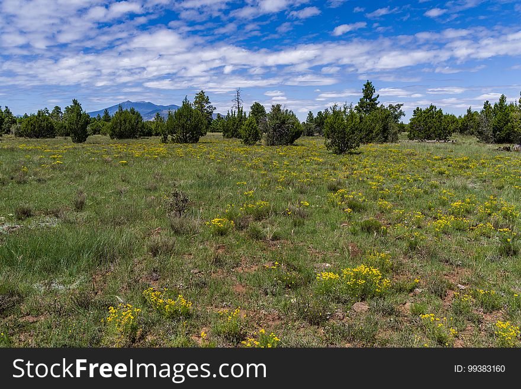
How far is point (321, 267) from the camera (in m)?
5.172
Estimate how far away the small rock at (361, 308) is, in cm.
403.1
